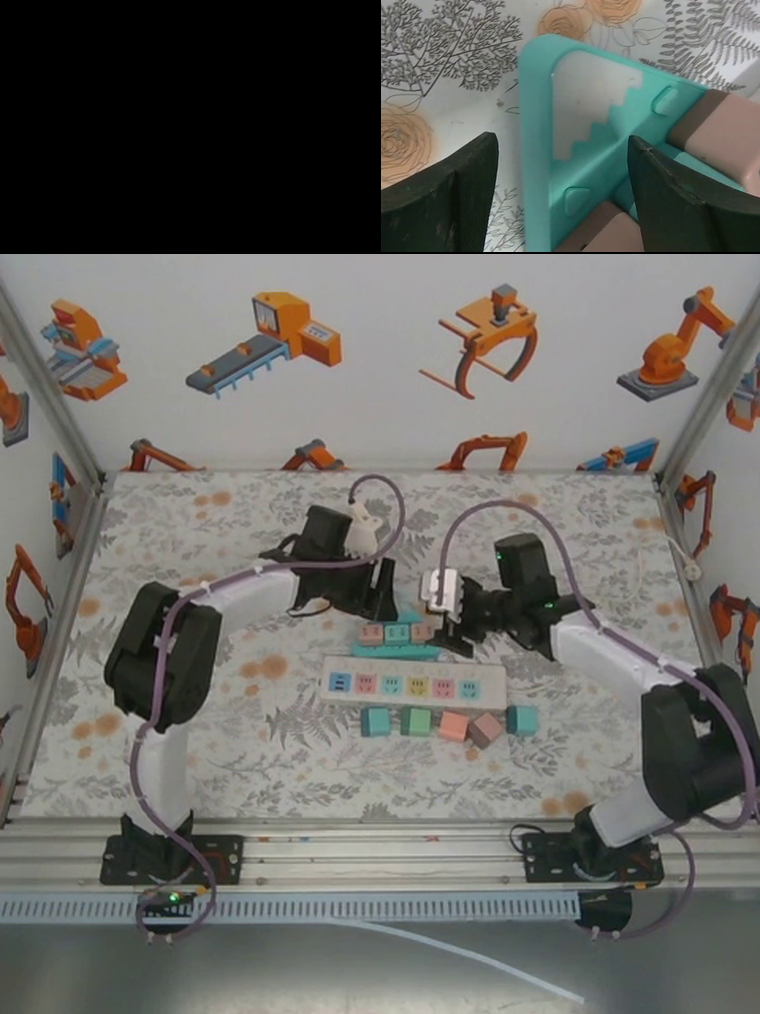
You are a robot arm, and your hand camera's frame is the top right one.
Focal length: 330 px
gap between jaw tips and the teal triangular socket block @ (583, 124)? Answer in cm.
around 1.3cm
